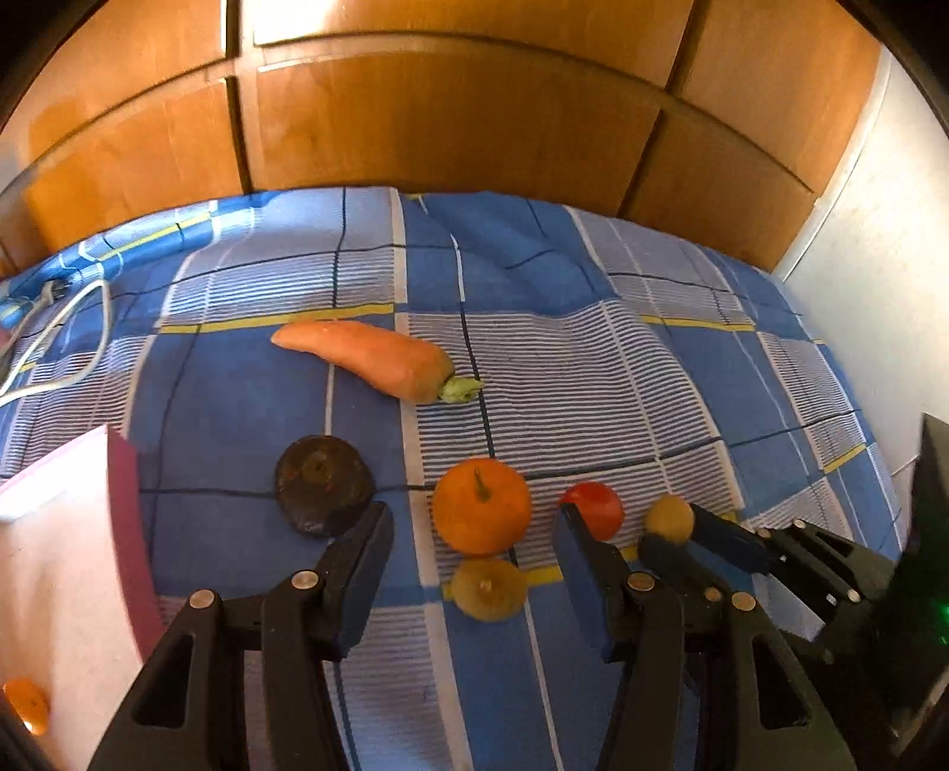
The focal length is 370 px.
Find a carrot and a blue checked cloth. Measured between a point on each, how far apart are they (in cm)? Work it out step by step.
Carrot: at (371, 359), depth: about 16.7 cm
Blue checked cloth: at (534, 368), depth: about 20.3 cm
Gap in the image plane: about 8.3 cm
Depth gap = 20.3 - 16.7 = 3.6 cm
Straight-line distance = sqrt(gap in the image plane^2 + depth gap^2) = sqrt(8.3^2 + 3.6^2) = 9.0 cm
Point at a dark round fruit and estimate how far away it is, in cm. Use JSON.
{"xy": [324, 485], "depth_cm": 13.0}
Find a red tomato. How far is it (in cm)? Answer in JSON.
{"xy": [594, 507], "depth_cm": 14.2}
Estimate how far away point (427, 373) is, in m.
0.16
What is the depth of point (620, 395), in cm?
20.0
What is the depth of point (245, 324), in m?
0.18
